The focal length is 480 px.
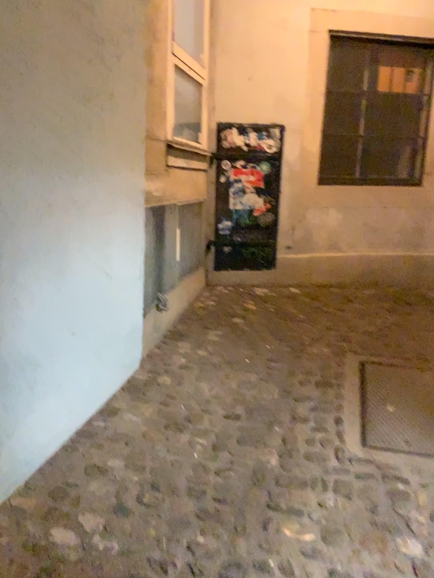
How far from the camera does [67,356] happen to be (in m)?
1.98

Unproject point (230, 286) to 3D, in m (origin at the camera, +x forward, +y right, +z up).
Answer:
(4.24, 0.13, -0.04)

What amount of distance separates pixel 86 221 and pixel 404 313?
2.85m

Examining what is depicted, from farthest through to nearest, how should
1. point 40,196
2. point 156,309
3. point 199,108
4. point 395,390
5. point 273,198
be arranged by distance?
point 273,198 → point 199,108 → point 156,309 → point 395,390 → point 40,196

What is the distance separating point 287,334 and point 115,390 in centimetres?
143

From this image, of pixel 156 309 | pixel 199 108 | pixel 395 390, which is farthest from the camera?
pixel 199 108

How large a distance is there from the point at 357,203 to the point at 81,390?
316cm

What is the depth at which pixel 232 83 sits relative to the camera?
394 centimetres

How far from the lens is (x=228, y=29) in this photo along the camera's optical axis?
12.6ft

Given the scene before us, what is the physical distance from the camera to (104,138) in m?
2.07

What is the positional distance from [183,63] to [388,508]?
276 cm

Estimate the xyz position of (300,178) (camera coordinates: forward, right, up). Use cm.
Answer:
(420, 74, 92)

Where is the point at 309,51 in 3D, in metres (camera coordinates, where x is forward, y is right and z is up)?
(3.96, 0.77, 1.91)

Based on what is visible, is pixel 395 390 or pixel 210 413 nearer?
pixel 210 413

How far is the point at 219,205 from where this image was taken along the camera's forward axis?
13.6ft

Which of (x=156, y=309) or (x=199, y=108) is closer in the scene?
(x=156, y=309)

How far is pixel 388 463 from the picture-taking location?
2004 mm

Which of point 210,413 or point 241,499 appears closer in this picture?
point 241,499

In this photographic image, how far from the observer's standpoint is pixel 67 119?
1812 millimetres

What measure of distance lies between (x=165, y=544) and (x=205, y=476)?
364 mm

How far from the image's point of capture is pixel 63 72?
1.76 m

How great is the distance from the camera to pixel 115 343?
2.38 metres

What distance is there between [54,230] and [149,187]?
899 millimetres
